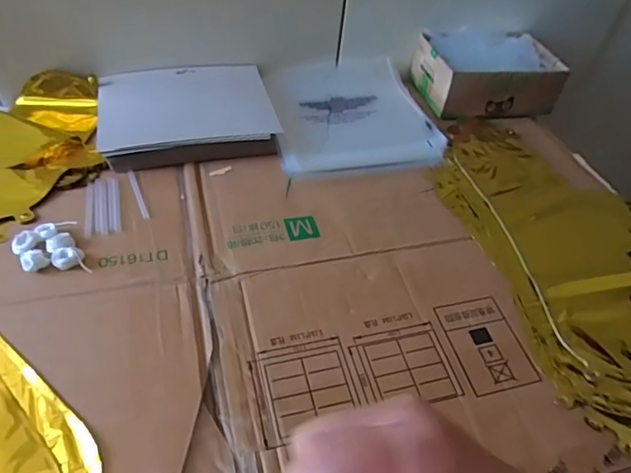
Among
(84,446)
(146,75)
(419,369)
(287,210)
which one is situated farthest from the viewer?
(146,75)

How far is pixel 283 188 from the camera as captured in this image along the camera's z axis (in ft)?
1.861

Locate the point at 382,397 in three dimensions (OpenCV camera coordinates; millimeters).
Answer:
(56, 134, 404)

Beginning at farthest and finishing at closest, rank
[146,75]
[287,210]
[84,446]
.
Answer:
[146,75], [287,210], [84,446]

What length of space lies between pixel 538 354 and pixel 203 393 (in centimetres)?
30.1

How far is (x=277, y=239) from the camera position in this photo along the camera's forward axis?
19.97 inches

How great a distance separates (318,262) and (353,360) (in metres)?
0.109

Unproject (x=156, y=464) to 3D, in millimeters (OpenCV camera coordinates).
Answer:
(-114, 163, 348)

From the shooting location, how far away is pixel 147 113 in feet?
1.976

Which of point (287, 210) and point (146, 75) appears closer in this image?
point (287, 210)

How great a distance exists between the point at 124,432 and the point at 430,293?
297mm

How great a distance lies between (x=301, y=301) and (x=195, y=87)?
0.360 meters

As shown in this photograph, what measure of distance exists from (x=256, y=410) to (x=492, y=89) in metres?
0.534

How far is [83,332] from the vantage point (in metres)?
0.414

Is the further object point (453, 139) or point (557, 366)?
point (453, 139)

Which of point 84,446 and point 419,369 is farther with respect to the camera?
point 419,369

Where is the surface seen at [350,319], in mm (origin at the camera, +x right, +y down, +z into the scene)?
(33, 77, 449)

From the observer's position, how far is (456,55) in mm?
663

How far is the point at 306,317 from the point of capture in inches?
17.56

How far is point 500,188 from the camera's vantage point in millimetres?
606

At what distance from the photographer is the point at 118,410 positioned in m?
0.372

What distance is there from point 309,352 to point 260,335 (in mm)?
46

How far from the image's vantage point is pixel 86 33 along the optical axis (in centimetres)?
69.2
